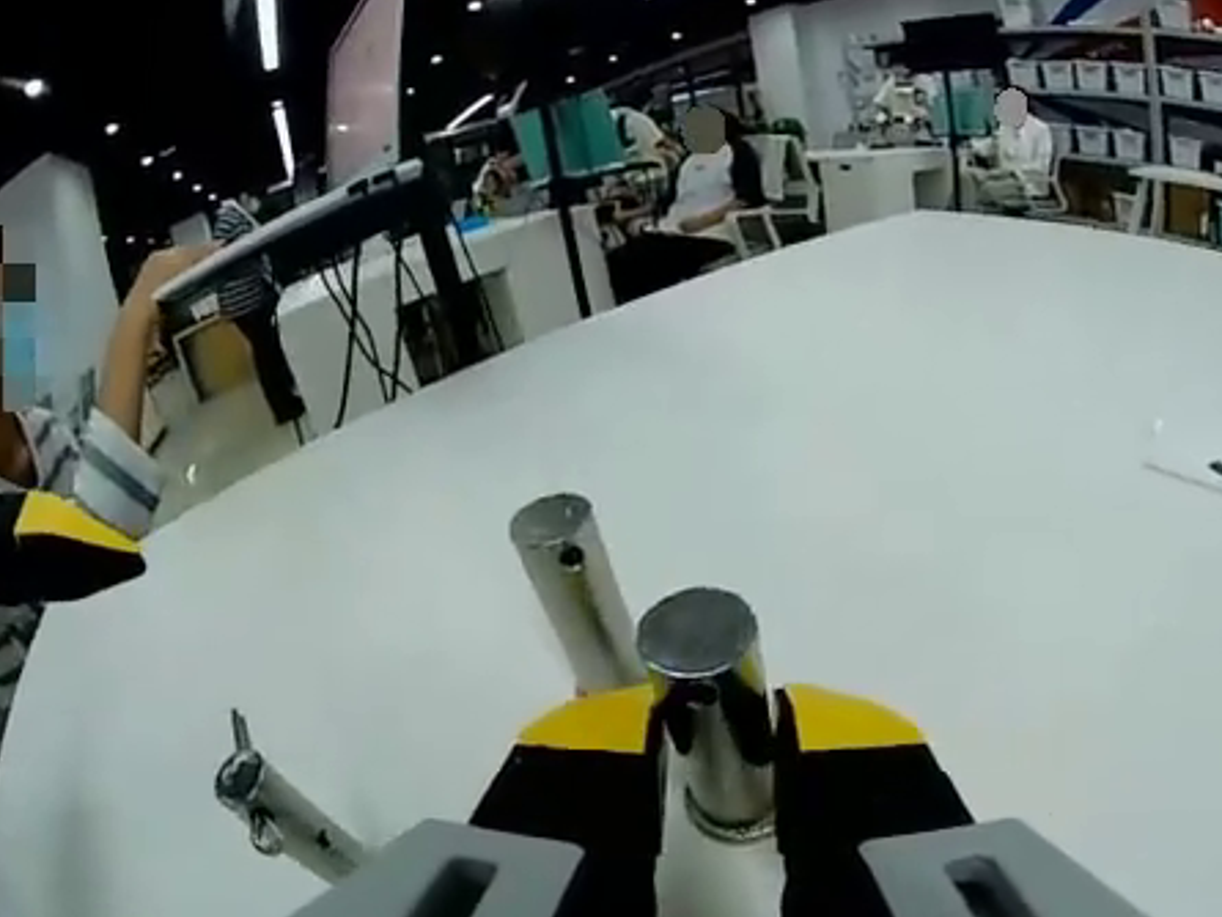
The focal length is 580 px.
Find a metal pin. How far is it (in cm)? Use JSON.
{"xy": [553, 531], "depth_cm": 12.2}
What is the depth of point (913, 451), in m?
0.24
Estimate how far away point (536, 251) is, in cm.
180.4
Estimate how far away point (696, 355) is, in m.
0.39
